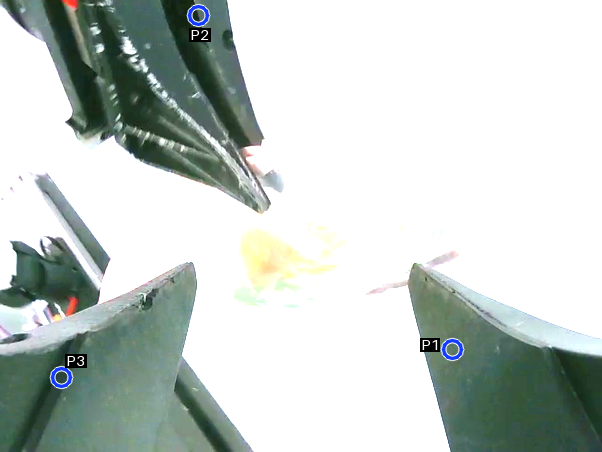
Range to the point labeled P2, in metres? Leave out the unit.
0.160
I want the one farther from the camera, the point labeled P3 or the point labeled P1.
point labeled P1
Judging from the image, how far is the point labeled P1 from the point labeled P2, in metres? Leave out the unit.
0.164
